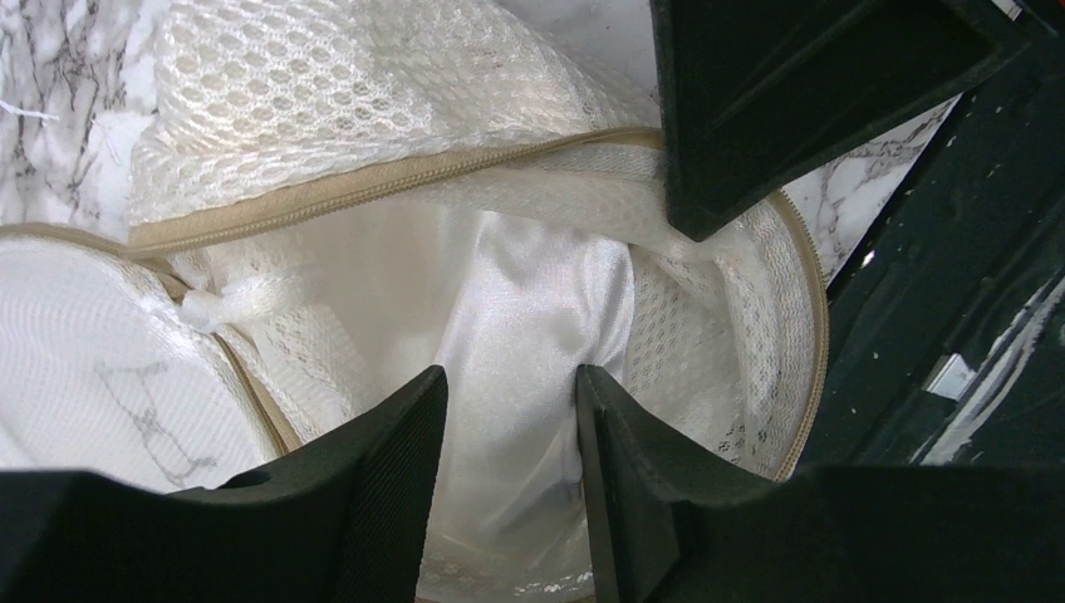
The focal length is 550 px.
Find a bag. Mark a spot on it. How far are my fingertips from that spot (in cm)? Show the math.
Where the fingertips would meet: pixel (510, 376), depth: about 14.9 cm
Bag: pixel (186, 336), depth: about 19.4 cm
Ahead = object depth - fingertip depth = 19.4 - 14.9 = 4.5 cm
Right of the fingertips: about -11.9 cm
Down from the fingertips: about -0.9 cm
Straight-line distance = sqrt(ahead^2 + right^2 + down^2) = sqrt(4.5^2 + (-11.9)^2 + (-0.9)^2) = 12.8 cm
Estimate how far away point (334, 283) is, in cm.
17.2
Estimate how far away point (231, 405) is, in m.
0.20
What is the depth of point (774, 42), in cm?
10.6
